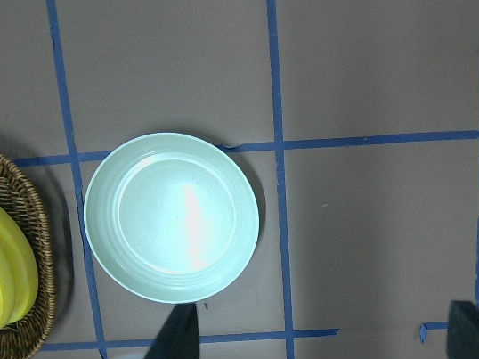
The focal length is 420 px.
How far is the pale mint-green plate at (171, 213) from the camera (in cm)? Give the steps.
True size ≈ 19.9 cm
Opposite edges: (108, 155), (233, 280)
Size in pixels = √((233 - 108)² + (280 - 155)²) = 177 px
Distance = focal length · true size / size in pixels = 420 · 19.9 / 177 = 47.2 cm
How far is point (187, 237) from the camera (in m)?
0.495
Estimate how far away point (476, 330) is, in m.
0.124
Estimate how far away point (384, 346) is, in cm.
53.1
